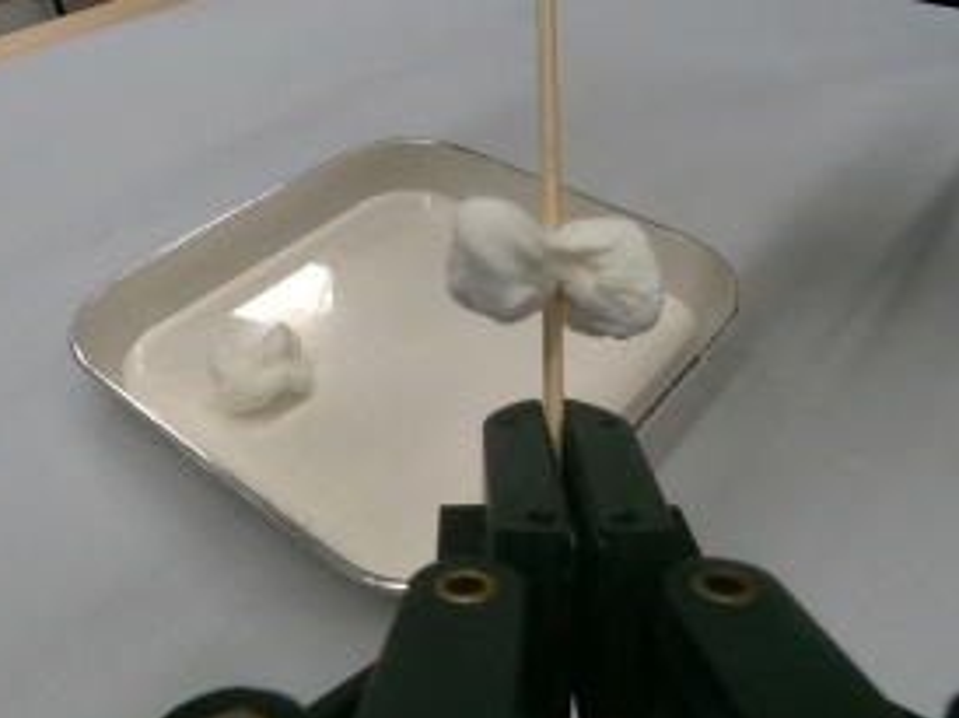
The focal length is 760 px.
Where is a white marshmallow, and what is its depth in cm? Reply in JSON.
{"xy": [257, 366], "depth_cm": 20.3}
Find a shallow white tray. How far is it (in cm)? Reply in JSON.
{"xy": [362, 453], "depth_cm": 19.8}
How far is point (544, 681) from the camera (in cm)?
7.9
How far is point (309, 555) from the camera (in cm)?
18.0
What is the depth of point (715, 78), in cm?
36.1
